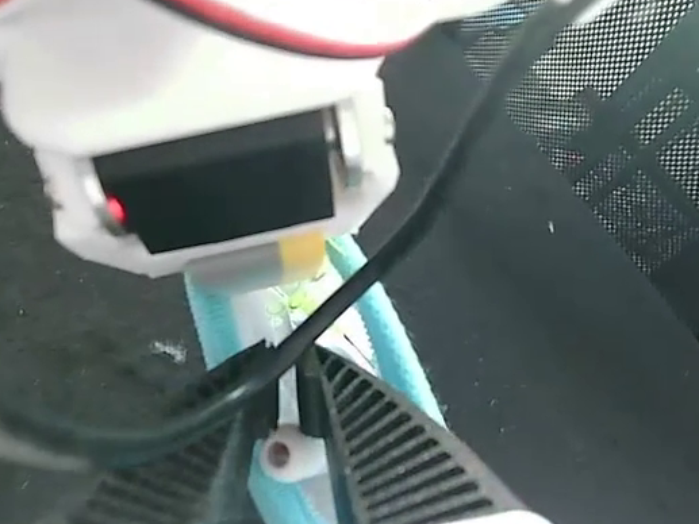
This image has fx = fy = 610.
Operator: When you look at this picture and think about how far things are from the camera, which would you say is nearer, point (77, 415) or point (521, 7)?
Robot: Point (77, 415).
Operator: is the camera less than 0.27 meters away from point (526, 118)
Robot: No.
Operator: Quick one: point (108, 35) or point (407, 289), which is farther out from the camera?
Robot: Point (407, 289).
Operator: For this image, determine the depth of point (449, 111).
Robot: 0.487 meters.
